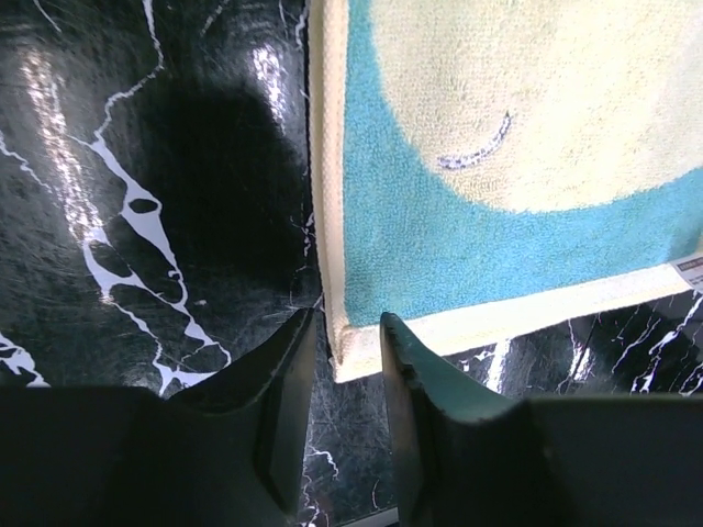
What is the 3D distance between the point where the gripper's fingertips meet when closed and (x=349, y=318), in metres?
0.018

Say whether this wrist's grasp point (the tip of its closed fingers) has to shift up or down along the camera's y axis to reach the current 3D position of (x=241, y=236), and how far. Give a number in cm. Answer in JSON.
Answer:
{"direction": "up", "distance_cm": 2.9}

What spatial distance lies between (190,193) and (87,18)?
0.156 ft

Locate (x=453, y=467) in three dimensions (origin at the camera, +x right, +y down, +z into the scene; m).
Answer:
(0.013, 0.025, 0.054)

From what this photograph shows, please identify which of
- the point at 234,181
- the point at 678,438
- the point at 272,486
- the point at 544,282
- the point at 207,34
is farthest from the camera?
the point at 544,282

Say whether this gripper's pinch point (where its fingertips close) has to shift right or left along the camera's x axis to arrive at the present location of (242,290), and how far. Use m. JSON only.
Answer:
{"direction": "left", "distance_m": 0.036}

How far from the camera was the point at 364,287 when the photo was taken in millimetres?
161

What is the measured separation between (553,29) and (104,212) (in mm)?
146

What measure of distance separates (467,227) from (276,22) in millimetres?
95

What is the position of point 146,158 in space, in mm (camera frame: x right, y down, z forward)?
(-57, -30, 117)

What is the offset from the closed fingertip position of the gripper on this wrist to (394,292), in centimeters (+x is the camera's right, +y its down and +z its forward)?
(1.8, -1.0, 1.8)

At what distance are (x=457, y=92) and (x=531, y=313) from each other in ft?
0.380

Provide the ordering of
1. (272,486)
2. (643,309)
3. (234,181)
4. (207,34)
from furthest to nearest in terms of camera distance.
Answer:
(643,309), (234,181), (207,34), (272,486)

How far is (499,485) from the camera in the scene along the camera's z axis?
0.042m

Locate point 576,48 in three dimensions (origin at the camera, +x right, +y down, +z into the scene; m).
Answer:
(0.073, -0.072, 0.139)

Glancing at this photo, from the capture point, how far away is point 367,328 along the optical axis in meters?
0.172

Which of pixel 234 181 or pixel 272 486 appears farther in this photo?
pixel 234 181

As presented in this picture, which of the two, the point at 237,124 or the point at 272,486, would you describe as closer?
the point at 272,486

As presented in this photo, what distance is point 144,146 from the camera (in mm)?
115

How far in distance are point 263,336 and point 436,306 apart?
0.072 m

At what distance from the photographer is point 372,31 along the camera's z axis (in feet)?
0.383

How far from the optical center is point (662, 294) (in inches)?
8.95

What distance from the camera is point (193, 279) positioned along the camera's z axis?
0.456 feet

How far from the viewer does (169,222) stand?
128 mm

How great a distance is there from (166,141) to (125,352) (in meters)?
0.073

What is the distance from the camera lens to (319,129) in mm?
127
